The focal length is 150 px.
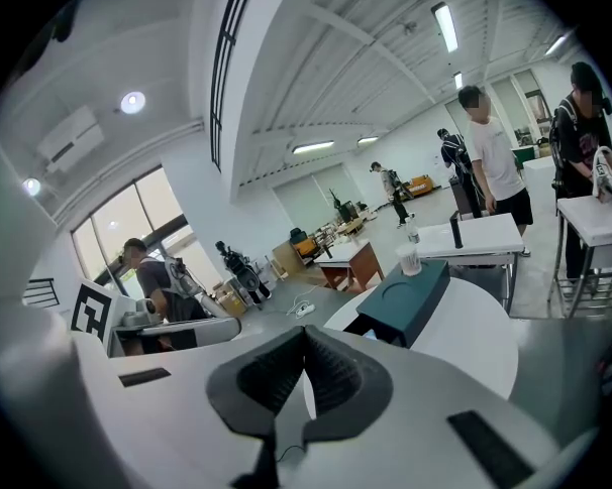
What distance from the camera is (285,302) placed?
262.2 cm

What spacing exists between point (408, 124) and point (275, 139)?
4.75 meters

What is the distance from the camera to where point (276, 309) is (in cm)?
256.5

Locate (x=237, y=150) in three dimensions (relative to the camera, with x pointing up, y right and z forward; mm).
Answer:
(1474, -1050, 2069)

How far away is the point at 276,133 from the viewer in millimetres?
2454

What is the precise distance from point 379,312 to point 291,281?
10.952 ft

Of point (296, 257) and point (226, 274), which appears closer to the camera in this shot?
point (226, 274)

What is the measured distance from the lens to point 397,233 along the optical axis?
134.12 inches

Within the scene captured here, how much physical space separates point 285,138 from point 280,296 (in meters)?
3.13

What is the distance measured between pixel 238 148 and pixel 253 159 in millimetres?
1114

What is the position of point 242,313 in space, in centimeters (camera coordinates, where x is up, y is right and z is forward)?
(-161.0, -148.4, 324.2)

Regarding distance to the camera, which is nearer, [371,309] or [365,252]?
[371,309]

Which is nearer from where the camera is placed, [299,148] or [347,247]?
[347,247]

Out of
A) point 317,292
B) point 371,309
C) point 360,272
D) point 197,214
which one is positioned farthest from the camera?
point 197,214

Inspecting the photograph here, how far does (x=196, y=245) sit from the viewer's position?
3692mm

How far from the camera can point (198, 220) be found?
3.59 m

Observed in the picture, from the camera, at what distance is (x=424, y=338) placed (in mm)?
266

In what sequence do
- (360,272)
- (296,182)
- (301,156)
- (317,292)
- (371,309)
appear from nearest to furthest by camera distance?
(371,309)
(360,272)
(317,292)
(301,156)
(296,182)

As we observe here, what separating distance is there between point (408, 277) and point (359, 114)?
14.704 feet

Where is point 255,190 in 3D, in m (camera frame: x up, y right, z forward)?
(1.625, -1.500, 4.283)

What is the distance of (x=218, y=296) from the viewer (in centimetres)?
318.6

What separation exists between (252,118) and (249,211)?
2856 mm

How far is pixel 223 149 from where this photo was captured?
230.5 centimetres
